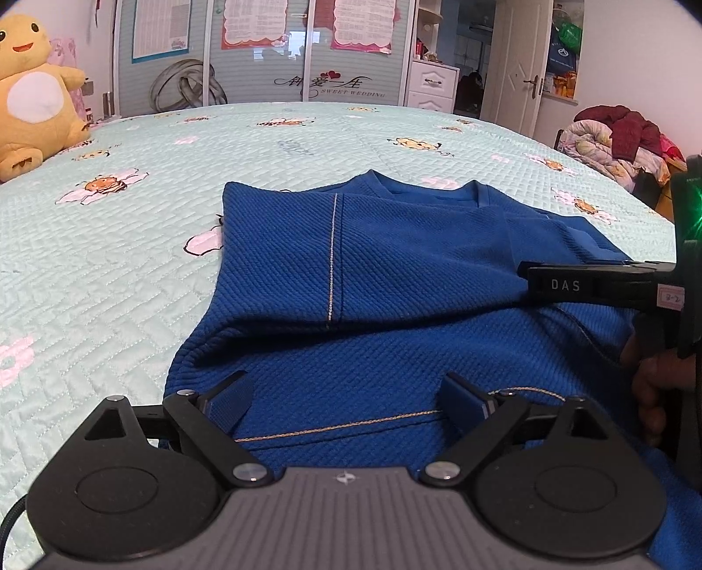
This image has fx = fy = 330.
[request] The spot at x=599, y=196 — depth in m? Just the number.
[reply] 0.561
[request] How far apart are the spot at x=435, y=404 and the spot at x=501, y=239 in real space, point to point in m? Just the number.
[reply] 0.186
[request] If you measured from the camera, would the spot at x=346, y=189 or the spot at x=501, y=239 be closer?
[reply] spot at x=501, y=239
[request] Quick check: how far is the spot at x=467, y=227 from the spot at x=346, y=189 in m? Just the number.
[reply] 0.125
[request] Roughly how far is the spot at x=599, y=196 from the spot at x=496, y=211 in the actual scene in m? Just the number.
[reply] 0.521
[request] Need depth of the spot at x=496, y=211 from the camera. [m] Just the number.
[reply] 0.307
